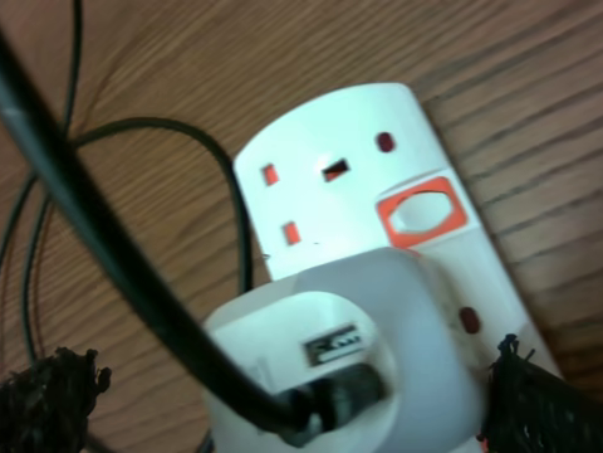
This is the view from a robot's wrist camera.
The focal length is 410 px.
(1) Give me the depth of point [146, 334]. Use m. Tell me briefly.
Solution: Point [146, 334] is at a depth of 0.200 meters.
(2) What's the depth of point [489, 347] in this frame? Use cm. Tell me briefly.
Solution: In camera coordinates, point [489, 347] has a depth of 10.5 centimeters.
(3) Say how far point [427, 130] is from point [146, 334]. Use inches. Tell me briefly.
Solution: Measured in 3D, the distance from point [427, 130] to point [146, 334] is 6.3 inches.
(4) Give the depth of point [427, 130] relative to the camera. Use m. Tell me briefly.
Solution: In camera coordinates, point [427, 130] has a depth of 0.122 meters.
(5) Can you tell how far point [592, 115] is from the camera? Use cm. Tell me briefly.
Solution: Point [592, 115] sits 11.8 centimeters from the camera.
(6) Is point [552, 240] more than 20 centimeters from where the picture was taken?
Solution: no
